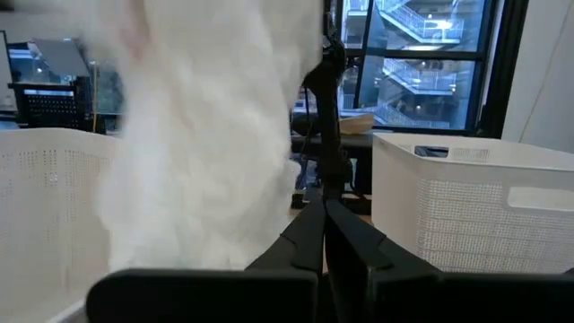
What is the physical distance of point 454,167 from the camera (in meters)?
0.333

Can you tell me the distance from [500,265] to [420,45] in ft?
10.539

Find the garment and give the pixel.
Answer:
(198,135)

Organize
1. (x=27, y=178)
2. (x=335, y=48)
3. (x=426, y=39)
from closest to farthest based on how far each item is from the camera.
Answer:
(x=27, y=178) → (x=335, y=48) → (x=426, y=39)

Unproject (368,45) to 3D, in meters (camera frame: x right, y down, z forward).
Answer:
(0.835, -1.268, 3.073)

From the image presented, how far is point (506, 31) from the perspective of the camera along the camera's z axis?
65.4cm

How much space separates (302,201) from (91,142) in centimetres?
54.7

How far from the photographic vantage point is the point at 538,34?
2349 mm

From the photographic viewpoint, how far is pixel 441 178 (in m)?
0.337

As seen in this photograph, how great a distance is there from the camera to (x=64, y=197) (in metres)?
0.369

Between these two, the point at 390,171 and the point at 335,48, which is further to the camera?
the point at 335,48

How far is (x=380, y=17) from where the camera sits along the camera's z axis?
301.4cm

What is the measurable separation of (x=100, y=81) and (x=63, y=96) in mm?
1306

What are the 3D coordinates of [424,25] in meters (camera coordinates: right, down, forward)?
(1.406, -1.448, 2.997)

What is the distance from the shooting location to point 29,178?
13.33 inches

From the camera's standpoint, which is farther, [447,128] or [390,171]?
[447,128]

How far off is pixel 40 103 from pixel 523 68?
12.566 feet

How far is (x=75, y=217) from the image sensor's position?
373 millimetres
